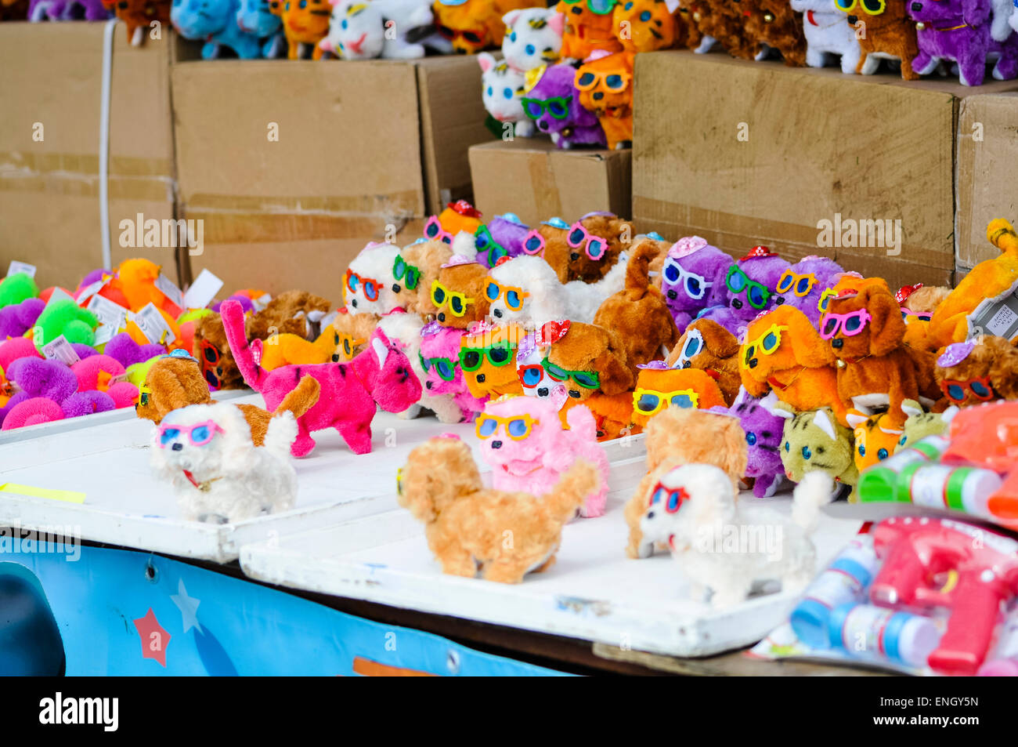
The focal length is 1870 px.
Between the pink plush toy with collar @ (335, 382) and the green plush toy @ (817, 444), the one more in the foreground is the green plush toy.
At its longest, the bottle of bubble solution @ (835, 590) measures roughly 0.11 m.
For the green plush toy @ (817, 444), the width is 0.08 m.
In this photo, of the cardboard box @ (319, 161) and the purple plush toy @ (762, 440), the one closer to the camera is the purple plush toy.
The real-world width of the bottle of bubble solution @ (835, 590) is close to 0.04 m.
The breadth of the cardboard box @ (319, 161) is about 0.49 m.
